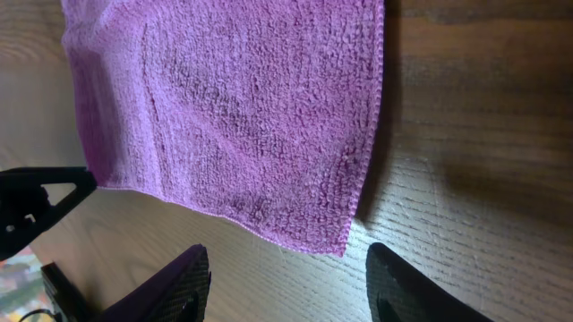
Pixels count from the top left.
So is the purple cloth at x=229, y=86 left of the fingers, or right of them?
Should be left.
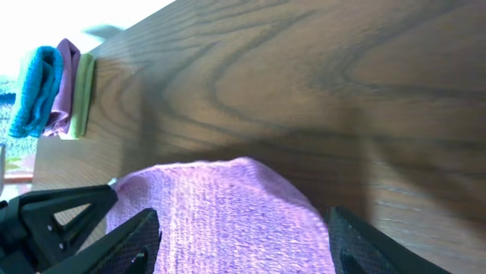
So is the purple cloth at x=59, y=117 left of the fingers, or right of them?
Should be left.
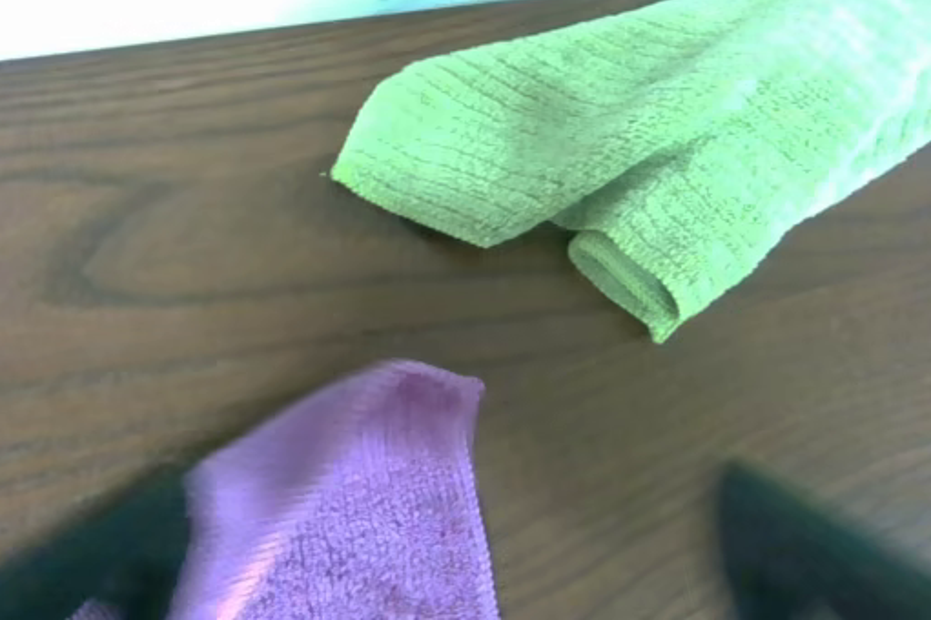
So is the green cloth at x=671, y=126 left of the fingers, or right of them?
Should be right.
